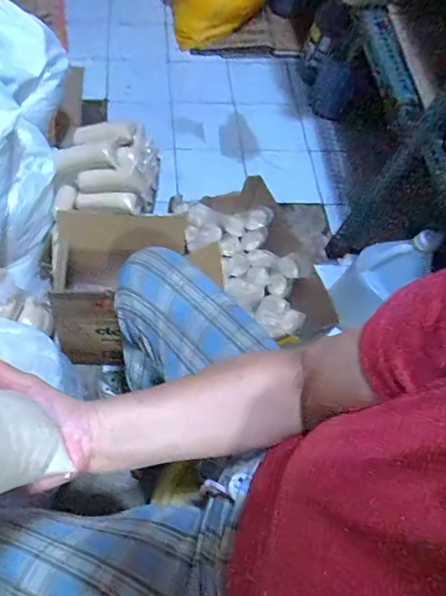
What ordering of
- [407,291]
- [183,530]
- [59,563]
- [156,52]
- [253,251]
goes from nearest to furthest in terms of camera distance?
[407,291] → [59,563] → [183,530] → [253,251] → [156,52]

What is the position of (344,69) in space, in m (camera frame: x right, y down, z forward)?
(0.334, -0.666, 1.402)

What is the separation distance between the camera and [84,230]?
0.79 meters

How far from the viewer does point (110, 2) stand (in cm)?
149.1

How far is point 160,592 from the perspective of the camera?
390 millimetres

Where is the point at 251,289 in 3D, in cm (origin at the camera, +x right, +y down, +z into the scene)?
(4.9, -1.3, 90.6)

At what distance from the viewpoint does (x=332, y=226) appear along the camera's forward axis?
4.168 ft

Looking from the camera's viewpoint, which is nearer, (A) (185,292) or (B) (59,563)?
(B) (59,563)

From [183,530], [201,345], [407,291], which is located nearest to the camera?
[407,291]

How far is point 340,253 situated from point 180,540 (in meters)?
0.90

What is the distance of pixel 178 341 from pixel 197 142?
0.93m

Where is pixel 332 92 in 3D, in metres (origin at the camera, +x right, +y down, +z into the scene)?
(0.317, -0.630, 1.462)

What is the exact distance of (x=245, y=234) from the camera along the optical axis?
0.97 m

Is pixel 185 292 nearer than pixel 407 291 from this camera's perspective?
No

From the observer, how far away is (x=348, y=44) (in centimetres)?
133.9

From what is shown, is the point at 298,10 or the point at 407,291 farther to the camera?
the point at 298,10

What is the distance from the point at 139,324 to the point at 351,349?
0.29 metres

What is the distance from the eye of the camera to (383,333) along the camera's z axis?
311 mm

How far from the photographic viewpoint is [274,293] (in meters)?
0.91

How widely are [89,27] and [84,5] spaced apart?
0.11 metres

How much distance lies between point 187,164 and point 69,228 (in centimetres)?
59.9

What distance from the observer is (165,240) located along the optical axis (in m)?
0.83

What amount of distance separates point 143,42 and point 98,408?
1424mm
